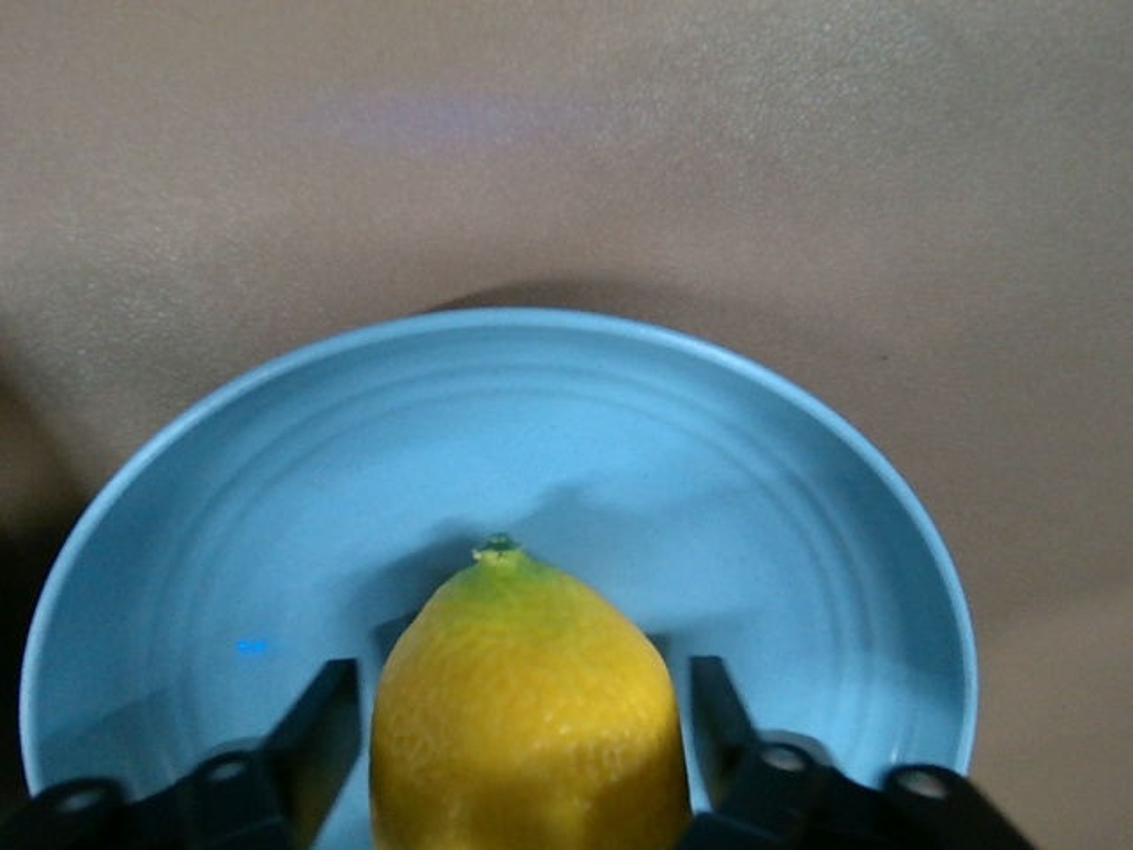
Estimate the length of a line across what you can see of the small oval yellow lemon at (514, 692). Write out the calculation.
Physical span ≈ 5.1 cm
Endpoints: (377, 692), (673, 692)
Span in pixels = 673 − 377 = 296 px
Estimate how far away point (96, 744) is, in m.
0.139
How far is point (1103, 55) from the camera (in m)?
0.131
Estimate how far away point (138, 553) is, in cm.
13.0
